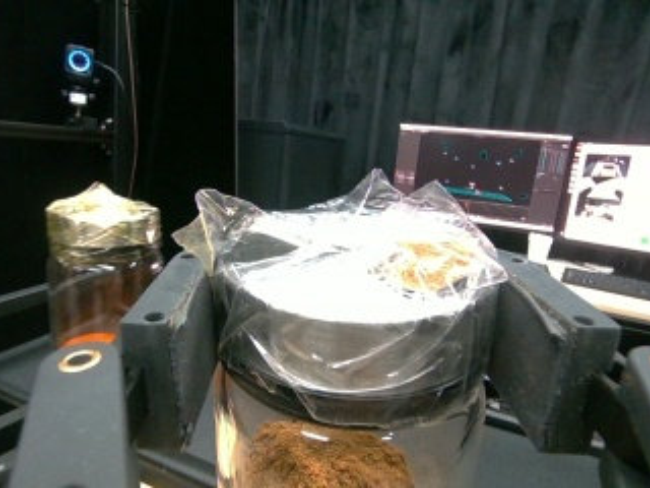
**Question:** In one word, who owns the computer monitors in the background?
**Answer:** Unknown

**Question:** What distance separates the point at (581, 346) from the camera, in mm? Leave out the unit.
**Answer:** 71

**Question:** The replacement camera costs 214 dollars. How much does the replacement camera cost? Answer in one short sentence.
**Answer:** The replacement camera costs 214 dollars.

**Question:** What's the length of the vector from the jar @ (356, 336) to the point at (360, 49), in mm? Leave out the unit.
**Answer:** 2347

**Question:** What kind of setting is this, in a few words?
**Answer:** A dark indoor workspace or lab

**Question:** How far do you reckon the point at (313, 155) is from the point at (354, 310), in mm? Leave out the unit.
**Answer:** 1848

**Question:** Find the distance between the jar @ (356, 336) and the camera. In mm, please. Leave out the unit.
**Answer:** 73

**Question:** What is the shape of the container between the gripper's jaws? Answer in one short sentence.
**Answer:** It is cylindrical, with a round top.

